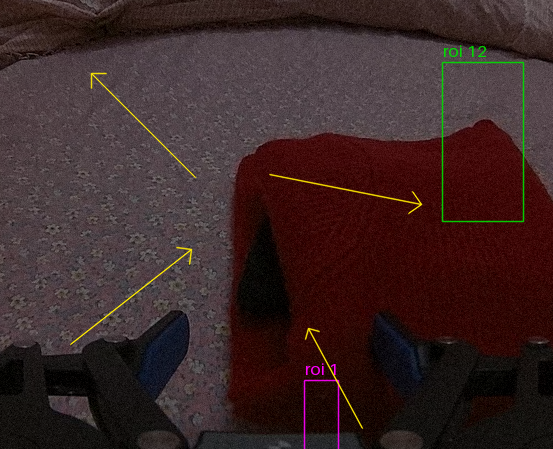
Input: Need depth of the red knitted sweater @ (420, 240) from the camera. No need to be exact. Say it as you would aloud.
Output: Nineteen centimetres
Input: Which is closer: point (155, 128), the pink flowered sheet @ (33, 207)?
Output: The pink flowered sheet @ (33, 207)
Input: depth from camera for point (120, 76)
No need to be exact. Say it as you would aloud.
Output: Forty-nine centimetres
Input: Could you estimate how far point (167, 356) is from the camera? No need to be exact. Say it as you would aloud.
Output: Twelve centimetres
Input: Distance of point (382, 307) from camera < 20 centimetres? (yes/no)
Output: Yes
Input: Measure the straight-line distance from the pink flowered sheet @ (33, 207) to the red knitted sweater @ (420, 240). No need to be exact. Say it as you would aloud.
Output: Twenty-nine centimetres
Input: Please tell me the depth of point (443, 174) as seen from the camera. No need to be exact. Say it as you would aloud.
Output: Twenty-three centimetres
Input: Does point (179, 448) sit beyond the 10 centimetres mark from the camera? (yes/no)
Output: No
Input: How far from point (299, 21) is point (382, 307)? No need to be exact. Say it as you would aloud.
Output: Sixty-four centimetres
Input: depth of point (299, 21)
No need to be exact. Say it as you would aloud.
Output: Sixty-seven centimetres
